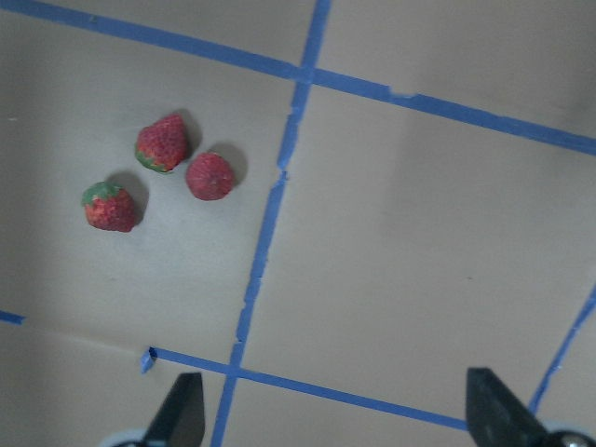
nearest to cam (the spot at [298, 60]|the spot at [143, 402]) - the spot at [298, 60]
the spot at [368, 239] camera range - 12.1 inches
the spot at [132, 231] z-depth - 12.5 inches
viewer distance to the spot at [223, 250] - 12.5 inches
the spot at [142, 223] camera distance - 12.4 inches
straight-line distance the spot at [142, 223] to the spot at [115, 322] - 3.6 inches
